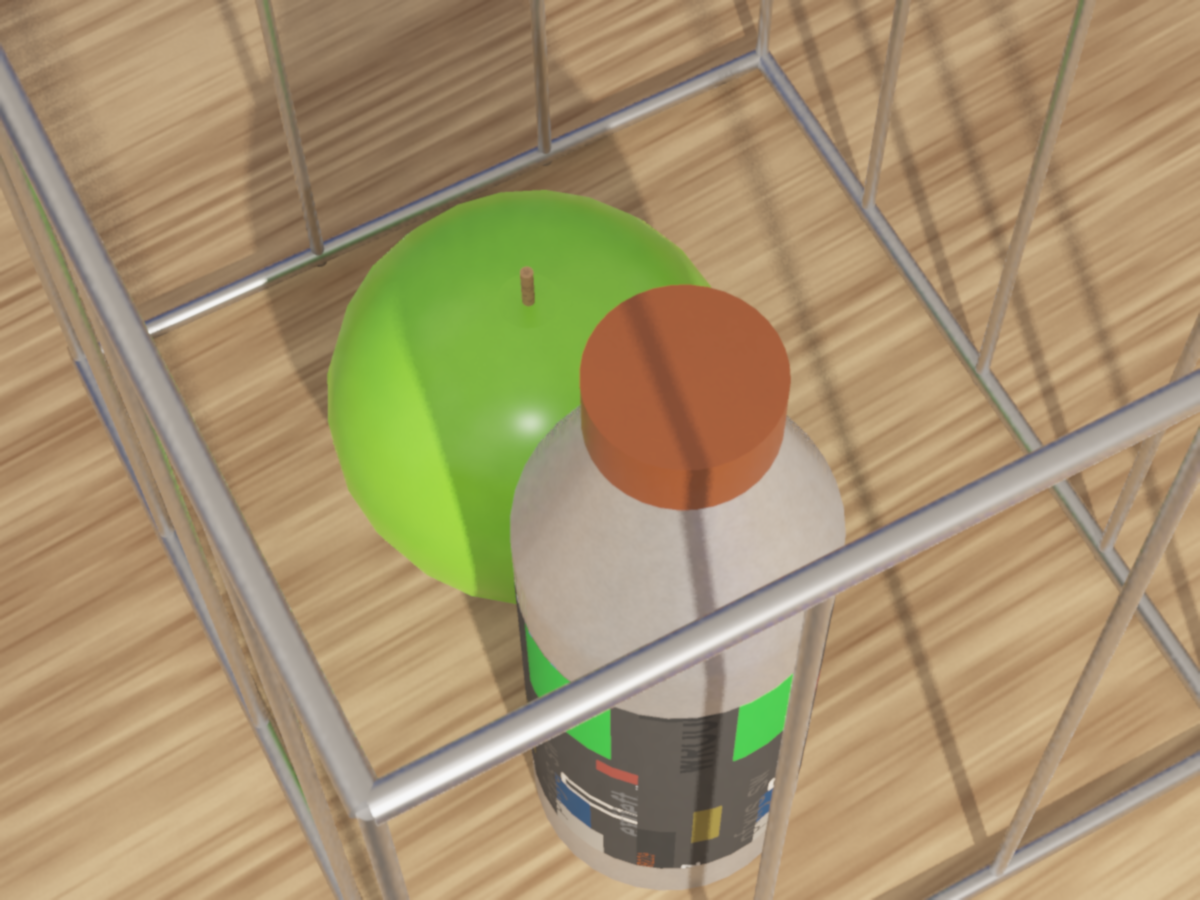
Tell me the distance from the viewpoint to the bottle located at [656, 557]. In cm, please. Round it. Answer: 35 cm
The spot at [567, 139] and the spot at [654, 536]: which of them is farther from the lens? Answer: The spot at [567, 139]
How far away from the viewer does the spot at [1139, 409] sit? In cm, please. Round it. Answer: 27 cm
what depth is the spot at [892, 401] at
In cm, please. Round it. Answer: 52 cm
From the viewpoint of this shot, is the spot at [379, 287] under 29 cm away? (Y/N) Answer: N
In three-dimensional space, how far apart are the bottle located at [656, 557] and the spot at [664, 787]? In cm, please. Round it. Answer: 7 cm
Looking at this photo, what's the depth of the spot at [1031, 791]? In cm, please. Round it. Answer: 42 cm
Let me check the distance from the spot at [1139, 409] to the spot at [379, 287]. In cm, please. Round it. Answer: 21 cm
